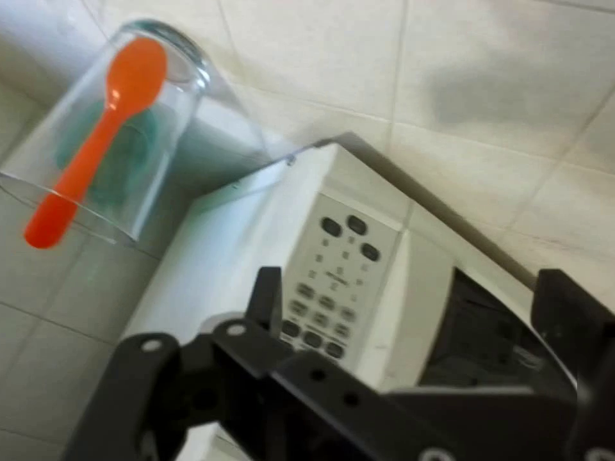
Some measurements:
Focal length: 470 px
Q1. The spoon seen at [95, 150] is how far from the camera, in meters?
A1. about 0.290 m

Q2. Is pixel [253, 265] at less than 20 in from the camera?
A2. yes

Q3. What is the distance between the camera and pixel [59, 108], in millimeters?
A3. about 307 mm

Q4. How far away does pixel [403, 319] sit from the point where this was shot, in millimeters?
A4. about 322 mm

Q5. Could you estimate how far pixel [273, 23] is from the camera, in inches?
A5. about 11.2 in

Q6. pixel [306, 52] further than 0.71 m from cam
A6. no

